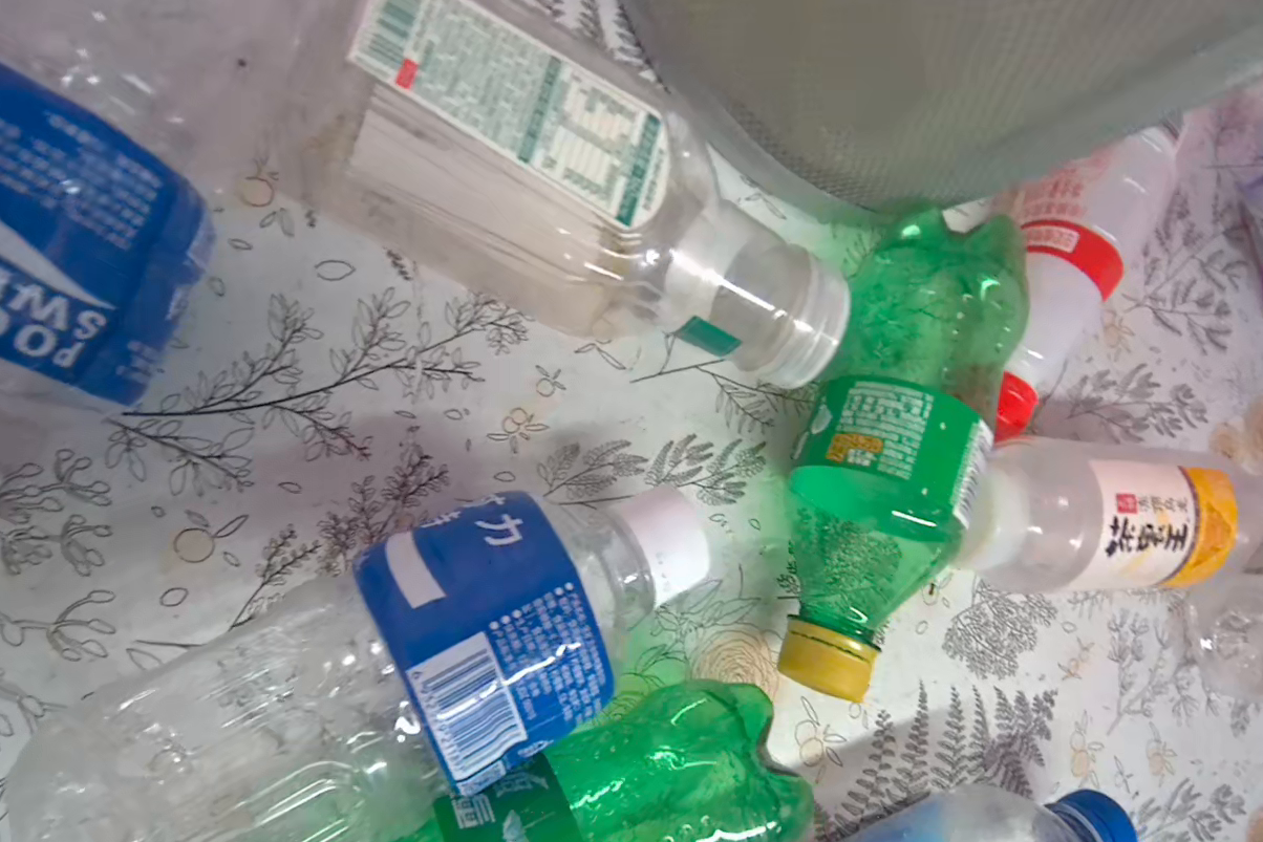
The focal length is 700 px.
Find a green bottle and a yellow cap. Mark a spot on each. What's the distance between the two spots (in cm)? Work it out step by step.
Green bottle: pixel (894, 447), depth ≈ 21.9 cm
Yellow cap: pixel (825, 661), depth ≈ 22.6 cm
Difference in the image plane ≈ 6.7 cm
Depth difference = 22.6 - 21.9 = 0.7 cm
Distance = √(difference in the image plane² + depth difference²) = √(6.7² + 0.7²) = 6.7 cm
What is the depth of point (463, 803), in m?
0.18
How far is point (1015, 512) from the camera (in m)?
0.25
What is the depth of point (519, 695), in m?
0.17
